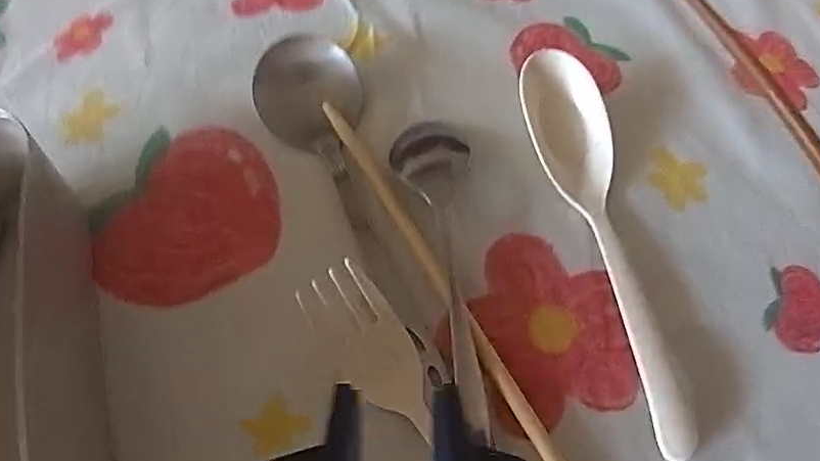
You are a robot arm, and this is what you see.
If the picture were reflected across its vertical centre line, is the white spoon near column 560, row 98 then to the left or right of the cream plastic fork near column 350, row 316?

left

Cropping slivers off the image's upper edge, which object is lost sooner, the cream plastic fork near column 350, row 316 or the white spoon near column 560, row 98?

the white spoon

Seen from the camera, is the motion left or right when the hand shifts sideways from where the cream plastic fork near column 350, row 316 is to where the white spoon near column 560, row 98 is?

right

If the picture were flipped upside down, would the white spoon near column 560, row 98 be below the cream plastic fork near column 350, row 316?

yes

